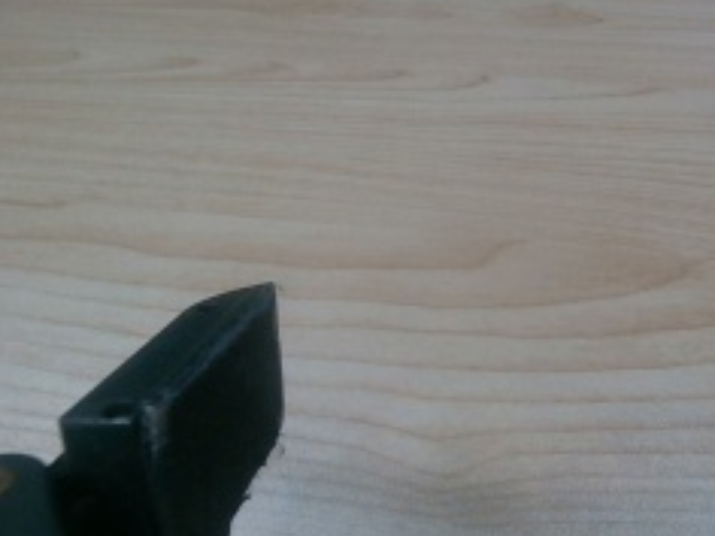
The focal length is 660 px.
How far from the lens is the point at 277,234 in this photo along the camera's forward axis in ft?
0.644

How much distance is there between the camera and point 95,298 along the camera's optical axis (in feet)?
0.602

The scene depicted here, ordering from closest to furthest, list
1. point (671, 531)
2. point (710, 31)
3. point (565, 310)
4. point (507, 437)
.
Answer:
point (671, 531) → point (507, 437) → point (565, 310) → point (710, 31)

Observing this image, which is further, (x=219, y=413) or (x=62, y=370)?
(x=62, y=370)

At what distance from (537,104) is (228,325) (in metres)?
0.187

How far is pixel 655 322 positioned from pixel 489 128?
0.100 m

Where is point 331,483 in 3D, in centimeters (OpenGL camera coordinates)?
(-0.5, -4.4, -13.6)

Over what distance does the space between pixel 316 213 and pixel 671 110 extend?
0.136 metres

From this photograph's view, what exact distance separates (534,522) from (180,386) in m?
0.083

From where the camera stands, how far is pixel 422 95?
0.249 metres

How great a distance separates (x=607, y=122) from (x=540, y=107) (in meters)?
0.025

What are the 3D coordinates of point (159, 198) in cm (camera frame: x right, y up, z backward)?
(-5.9, 2.1, -21.5)

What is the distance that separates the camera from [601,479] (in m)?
0.128

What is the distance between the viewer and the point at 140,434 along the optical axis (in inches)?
2.62

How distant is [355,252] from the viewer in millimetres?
187

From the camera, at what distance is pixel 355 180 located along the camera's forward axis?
0.697 ft

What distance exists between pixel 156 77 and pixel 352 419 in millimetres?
184

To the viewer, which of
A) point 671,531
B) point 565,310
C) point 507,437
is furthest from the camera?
point 565,310

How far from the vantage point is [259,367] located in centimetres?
9.0

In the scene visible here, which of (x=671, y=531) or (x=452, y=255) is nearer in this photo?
(x=671, y=531)

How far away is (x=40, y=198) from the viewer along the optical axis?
0.220m

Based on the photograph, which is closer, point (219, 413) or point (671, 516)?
point (219, 413)

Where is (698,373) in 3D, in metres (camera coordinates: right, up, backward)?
(0.080, -0.025, -0.144)
